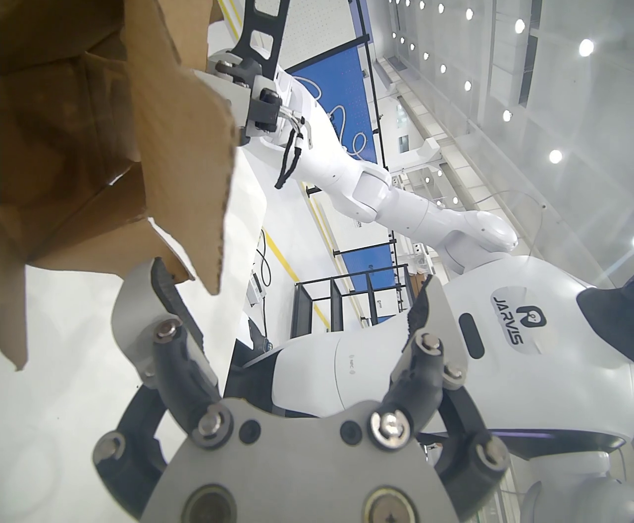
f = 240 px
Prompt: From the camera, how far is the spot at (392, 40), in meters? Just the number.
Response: 5.39

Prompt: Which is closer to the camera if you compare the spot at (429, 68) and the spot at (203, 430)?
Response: spot at (203, 430)

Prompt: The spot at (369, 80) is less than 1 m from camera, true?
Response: No

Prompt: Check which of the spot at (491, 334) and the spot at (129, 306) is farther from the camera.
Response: spot at (491, 334)

